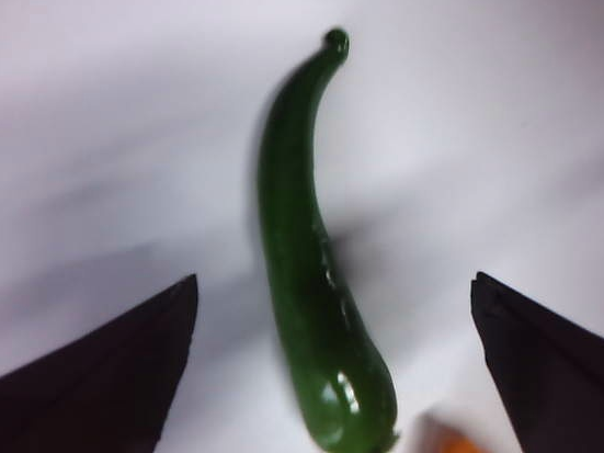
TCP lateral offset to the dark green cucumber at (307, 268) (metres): left: 0.01
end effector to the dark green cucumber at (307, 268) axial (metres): 0.04
